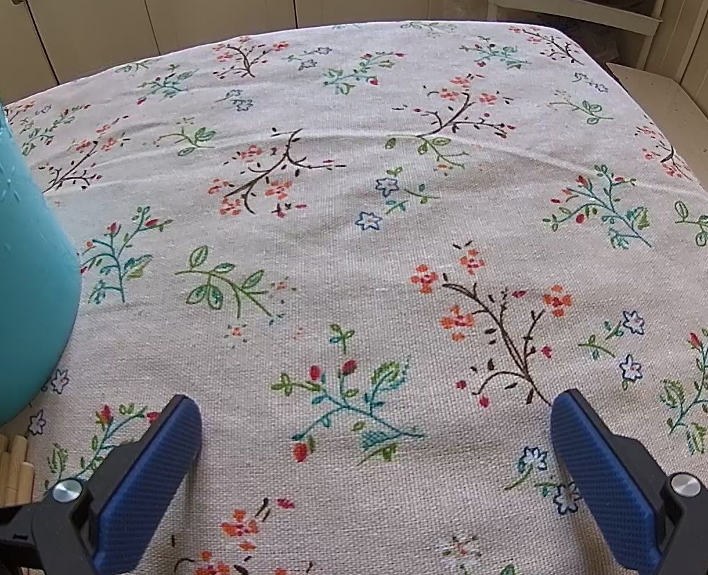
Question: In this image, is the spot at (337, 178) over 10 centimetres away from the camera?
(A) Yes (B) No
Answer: (A)

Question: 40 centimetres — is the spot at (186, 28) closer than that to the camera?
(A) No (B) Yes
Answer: (A)

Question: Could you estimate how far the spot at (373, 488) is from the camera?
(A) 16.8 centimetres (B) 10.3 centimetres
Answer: (B)

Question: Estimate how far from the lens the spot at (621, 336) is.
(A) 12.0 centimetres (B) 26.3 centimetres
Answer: (A)

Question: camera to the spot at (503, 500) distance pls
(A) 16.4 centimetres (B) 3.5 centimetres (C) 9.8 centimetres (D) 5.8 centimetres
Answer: (C)

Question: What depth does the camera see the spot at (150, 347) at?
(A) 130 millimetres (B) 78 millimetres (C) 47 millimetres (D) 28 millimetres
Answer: (A)

